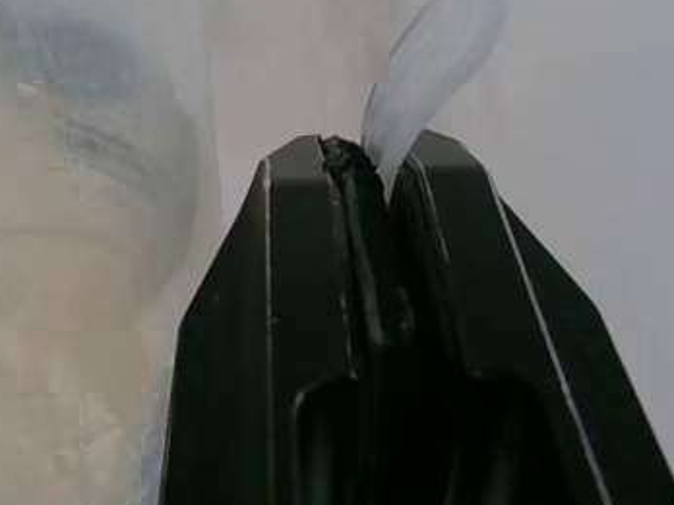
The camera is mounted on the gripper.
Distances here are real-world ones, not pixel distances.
Distance (the point at (310, 167), the point at (419, 298)):
0.017 m
depth reading for the point at (310, 167):
0.071 m
depth reading for the point at (407, 120):
0.076 m
the point at (419, 298) distance from viewpoint:
0.062 m
the point at (181, 349) observed depth:
0.060 m
